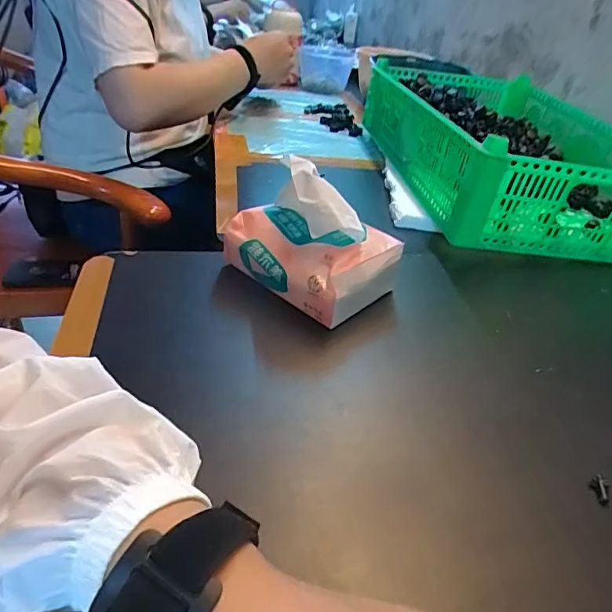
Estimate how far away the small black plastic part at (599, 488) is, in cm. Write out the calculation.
Edges: (591, 477), (608, 505)
Real size ≈ 2.0 cm
Size in the image = sqrt((608 - 591)^2 + (505 - 477)^2) = 33 px
Focal length ≈ 480 px
Depth = focal length * real size / size in the image = 480 * 2.0 / 33 = 29.1 cm
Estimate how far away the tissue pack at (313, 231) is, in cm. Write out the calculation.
Edges: (242, 209), (358, 312)
Real size ≈ 13.6 cm
Size in the image = sqrt((358 - 242)^2 + (312 - 209)^2) = 155 px
Depth = focal length * real size / size in the image = 480 * 13.6 / 155 = 42.1 cm
